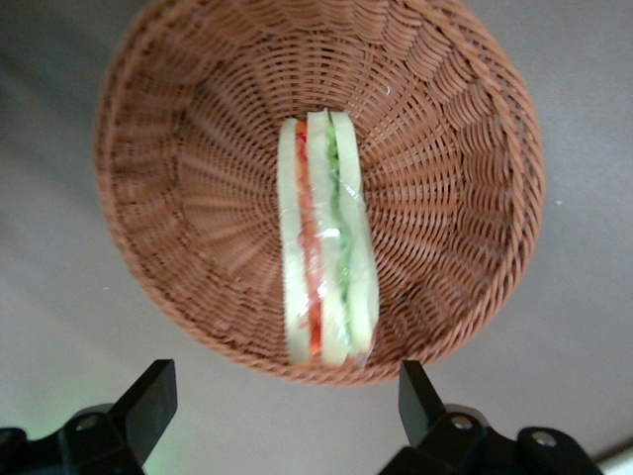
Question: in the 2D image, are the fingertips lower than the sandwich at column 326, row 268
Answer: yes

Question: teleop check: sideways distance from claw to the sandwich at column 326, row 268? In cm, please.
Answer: 1.7cm to the right

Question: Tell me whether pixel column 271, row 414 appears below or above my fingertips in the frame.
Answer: below

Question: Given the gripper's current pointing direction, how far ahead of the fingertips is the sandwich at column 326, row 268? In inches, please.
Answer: 2.1in

